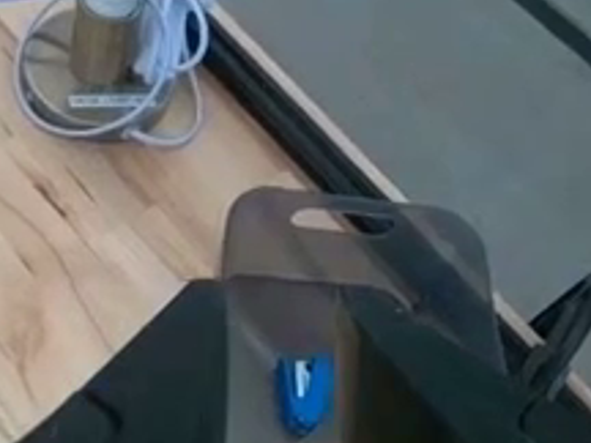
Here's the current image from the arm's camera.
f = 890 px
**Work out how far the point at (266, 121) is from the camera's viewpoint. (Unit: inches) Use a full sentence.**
The range from the camera to the point at (266, 121) is 23.0 inches.

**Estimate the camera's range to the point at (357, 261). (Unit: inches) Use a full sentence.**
The depth of the point at (357, 261) is 20.3 inches.

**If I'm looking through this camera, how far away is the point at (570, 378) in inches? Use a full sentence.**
The point at (570, 378) appears at a camera distance of 20.9 inches.

